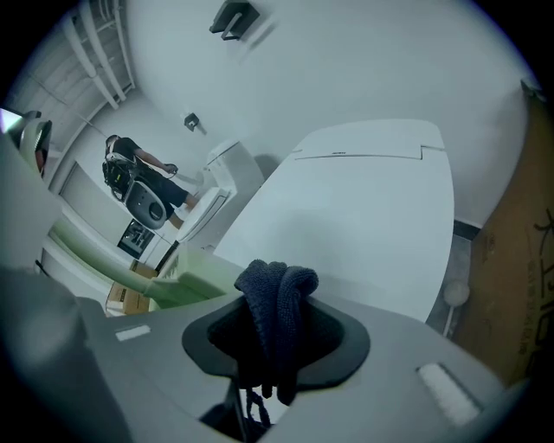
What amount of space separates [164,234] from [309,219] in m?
2.764

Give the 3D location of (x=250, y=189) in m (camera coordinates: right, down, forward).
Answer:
(-0.171, -0.234, 0.809)

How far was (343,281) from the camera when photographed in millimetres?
125

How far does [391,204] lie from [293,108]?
618mm

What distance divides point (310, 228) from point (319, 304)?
0.125 metres

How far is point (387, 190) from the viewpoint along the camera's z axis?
14.8 cm

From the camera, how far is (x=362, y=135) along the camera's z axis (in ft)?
0.812

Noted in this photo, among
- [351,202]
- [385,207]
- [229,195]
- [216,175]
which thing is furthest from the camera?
[216,175]

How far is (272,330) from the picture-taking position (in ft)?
0.230

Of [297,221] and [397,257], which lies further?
[297,221]

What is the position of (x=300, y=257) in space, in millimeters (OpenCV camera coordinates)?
(32, 43, 171)

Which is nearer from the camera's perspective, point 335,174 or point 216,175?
point 335,174

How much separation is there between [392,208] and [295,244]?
0.140 meters

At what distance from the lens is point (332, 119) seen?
0.422 m

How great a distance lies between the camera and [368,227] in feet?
0.461

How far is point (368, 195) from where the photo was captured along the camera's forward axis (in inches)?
6.43

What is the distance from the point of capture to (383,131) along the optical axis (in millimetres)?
214

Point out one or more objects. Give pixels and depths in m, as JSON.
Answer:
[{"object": "dark cloth", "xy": [275, 303], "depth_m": 0.078}]
